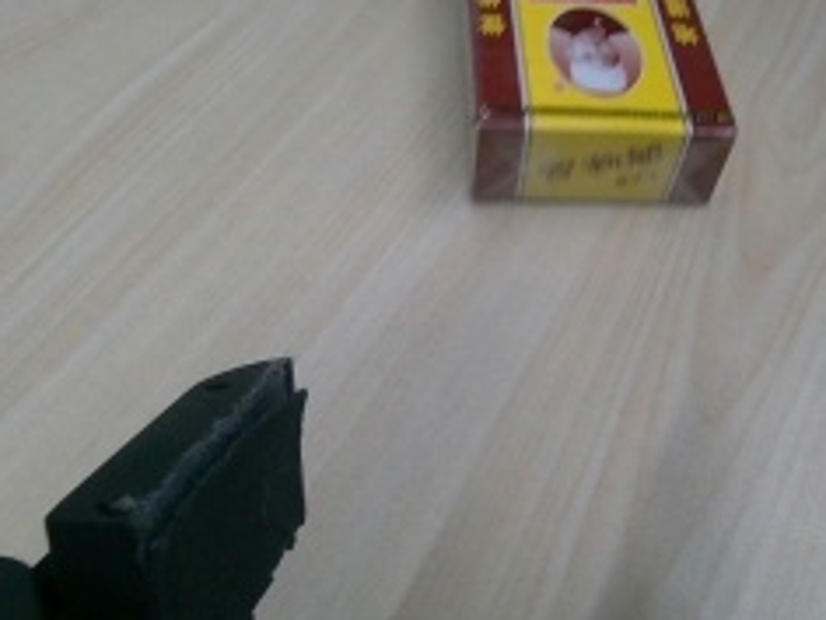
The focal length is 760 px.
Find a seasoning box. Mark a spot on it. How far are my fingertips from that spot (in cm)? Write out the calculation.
Where the fingertips would meet: at (601, 397), depth ≈ 11.2 cm
Seasoning box: at (600, 99), depth ≈ 16.8 cm
Forward = object depth − fingertip depth = 16.8 − 11.2 = 5.6 cm
Right of the fingertips ≈ 0.5 cm
Down from the fingertips ≈ -6.3 cm
Straight-line distance = √(forward² + right² + down²) = √(5.6² + 0.5² + (-6.3)²) = 8.4 cm
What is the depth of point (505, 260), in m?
0.17
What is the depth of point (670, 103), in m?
0.17
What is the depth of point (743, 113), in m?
0.21
